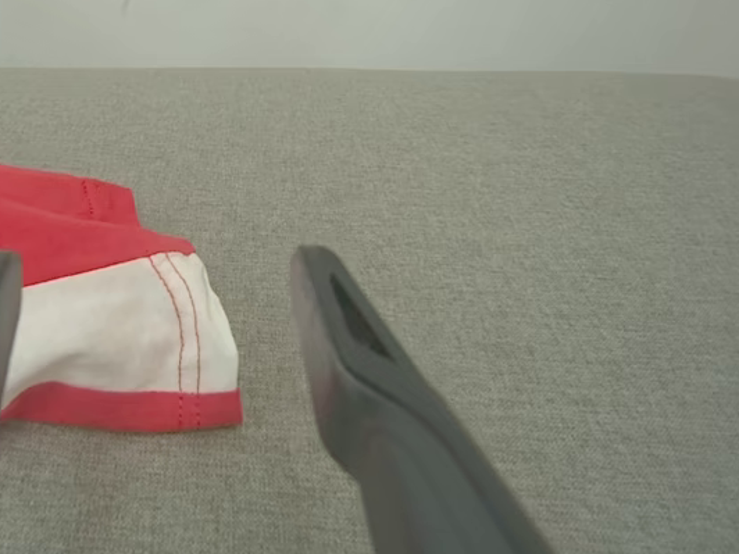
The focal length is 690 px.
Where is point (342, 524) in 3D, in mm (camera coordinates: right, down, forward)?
(-7, 64, 185)

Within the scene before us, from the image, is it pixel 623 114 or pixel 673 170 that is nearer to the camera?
pixel 673 170

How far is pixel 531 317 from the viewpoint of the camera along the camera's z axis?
25.9 cm

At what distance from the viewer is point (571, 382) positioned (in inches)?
9.37

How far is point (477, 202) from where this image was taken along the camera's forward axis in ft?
1.03

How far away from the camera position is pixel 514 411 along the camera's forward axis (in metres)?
0.22

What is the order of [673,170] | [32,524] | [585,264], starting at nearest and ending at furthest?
[32,524], [585,264], [673,170]

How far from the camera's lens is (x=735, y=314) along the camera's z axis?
0.912 feet

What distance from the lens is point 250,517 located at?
0.596ft

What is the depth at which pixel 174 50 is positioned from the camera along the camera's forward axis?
2.008ft

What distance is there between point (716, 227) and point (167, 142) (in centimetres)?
24.1

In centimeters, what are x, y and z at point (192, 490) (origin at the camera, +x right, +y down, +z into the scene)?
(-4.7, 5.9, 18.3)

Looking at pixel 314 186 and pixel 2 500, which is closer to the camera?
pixel 2 500

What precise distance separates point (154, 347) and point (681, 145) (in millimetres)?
306

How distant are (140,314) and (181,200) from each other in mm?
105

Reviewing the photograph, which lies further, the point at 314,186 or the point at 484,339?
the point at 314,186

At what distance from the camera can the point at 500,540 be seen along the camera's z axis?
0.07m

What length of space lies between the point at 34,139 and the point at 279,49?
13.78 inches

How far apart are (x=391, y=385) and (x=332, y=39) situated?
1.923ft

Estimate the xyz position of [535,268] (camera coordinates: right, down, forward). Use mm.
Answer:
(59, -4, 281)

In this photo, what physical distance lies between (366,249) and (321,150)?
84mm

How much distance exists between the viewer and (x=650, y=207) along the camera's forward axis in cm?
33.0

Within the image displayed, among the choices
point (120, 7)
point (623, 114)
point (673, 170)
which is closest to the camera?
point (673, 170)
